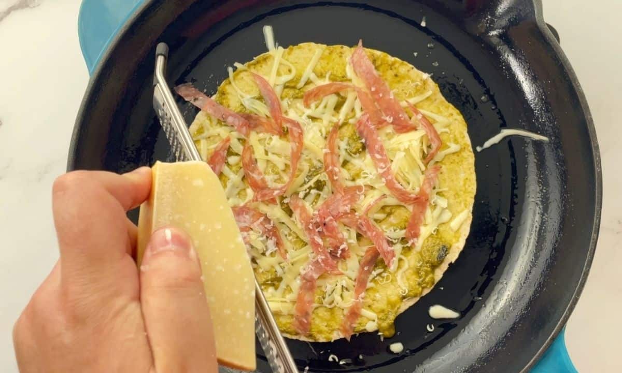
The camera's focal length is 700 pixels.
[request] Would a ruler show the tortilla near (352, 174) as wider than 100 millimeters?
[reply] Yep.
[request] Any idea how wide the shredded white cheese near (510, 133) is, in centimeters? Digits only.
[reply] 0.5
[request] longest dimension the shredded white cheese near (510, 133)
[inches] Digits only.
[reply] 1.7
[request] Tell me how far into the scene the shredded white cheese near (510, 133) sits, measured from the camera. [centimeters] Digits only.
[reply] 42.3
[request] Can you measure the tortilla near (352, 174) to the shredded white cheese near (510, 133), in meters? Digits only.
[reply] 0.098
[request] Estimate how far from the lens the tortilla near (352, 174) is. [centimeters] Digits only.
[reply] 42.3
